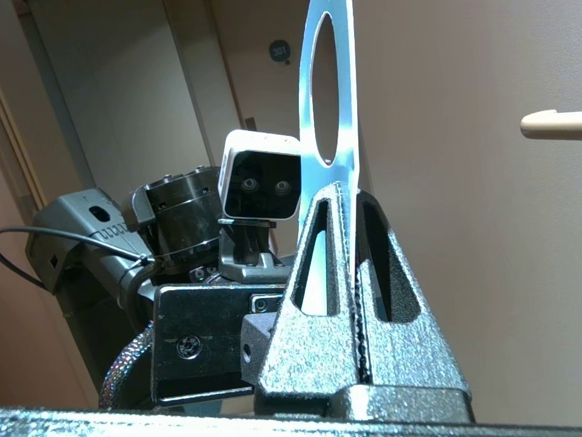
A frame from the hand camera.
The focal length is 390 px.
How much further from the camera does pixel x=120, y=36 appear to be than pixel x=458, y=337, in cm?
Answer: 286
Is it the case that pixel x=459, y=343 lies farther from the camera than pixel x=454, y=178? (yes/no)
Answer: Yes.
Camera distance of pixel x=489, y=61, in cm?
Answer: 40
Quick one: depth of pixel x=556, y=244, in cm?
Answer: 37
Depth reading at pixel x=458, y=186, in cm?
Answer: 55
